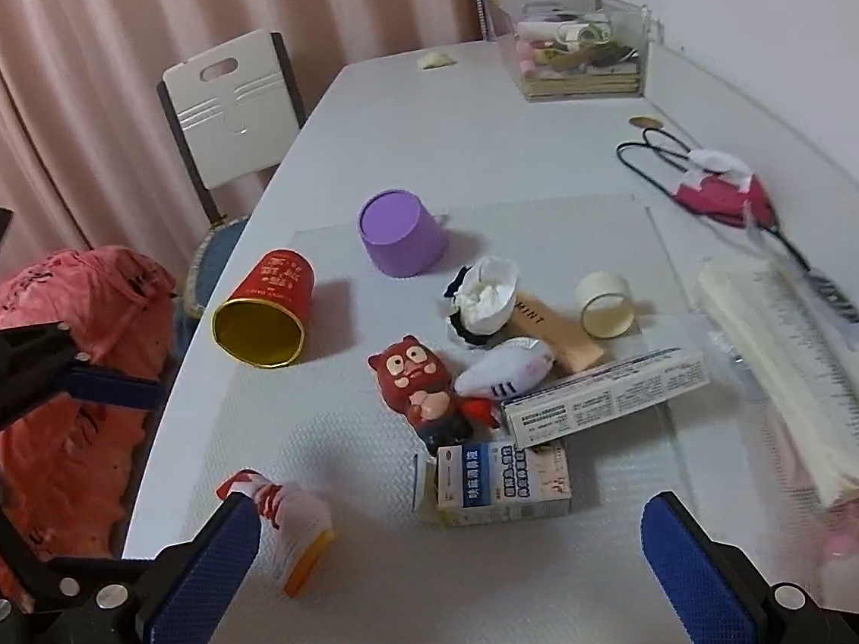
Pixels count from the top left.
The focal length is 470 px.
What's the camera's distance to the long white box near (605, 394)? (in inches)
Around 8.9 in.
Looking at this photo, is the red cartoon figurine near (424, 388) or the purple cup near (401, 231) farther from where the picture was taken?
The purple cup, I'd say.
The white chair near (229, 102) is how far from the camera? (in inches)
Roughly 38.8 in from the viewpoint.
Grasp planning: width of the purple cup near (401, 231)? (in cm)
The purple cup near (401, 231): about 7.8 cm.
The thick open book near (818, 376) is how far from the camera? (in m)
Roughly 0.213 m from the viewpoint.
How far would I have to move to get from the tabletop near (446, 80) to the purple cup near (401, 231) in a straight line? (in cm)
My estimate is 61.0 cm.
